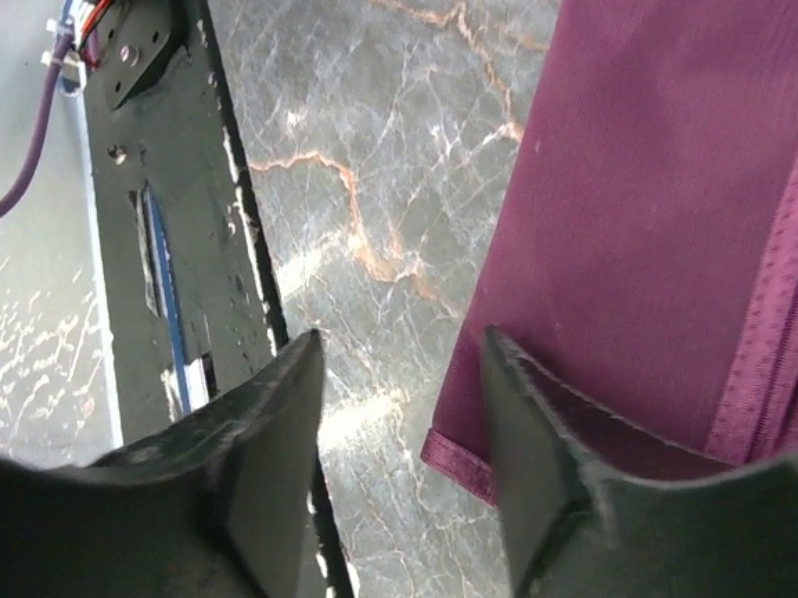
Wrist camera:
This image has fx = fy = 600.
How far into the scene is the cloth @ column 740, row 270, counting from the camera?

125 mm.

Is the gripper currently to the right of the cloth @ column 740, row 270, so that it must move left? Write 1 for yes and 0 for no.

0

